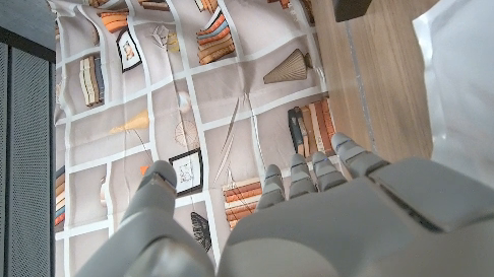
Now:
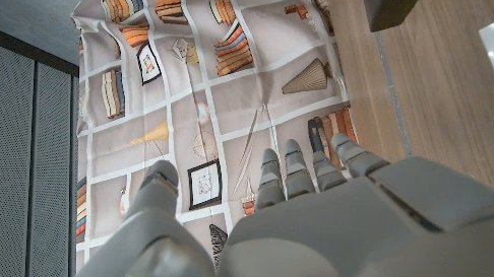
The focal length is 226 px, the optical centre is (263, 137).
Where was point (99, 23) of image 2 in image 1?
[75, 7]
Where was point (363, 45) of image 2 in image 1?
[337, 36]
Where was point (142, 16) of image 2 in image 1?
[122, 1]
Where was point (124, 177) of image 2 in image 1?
[104, 165]
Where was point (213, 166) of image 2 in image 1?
[195, 155]
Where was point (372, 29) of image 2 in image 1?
[337, 20]
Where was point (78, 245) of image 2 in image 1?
[57, 234]
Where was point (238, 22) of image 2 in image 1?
[220, 10]
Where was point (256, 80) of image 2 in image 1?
[238, 69]
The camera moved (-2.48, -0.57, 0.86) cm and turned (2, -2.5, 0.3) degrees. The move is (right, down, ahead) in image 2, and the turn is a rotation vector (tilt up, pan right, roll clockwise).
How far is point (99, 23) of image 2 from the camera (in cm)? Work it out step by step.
Match in image 1: (75, 7)
Lens distortion: small, but non-square pixels can throw off triangulation
Depth by eye ≈ 81.3 cm
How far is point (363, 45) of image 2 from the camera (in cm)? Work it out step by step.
Match in image 1: (337, 36)
Lens distortion: small, but non-square pixels can throw off triangulation
Depth by eye ≈ 38.0 cm
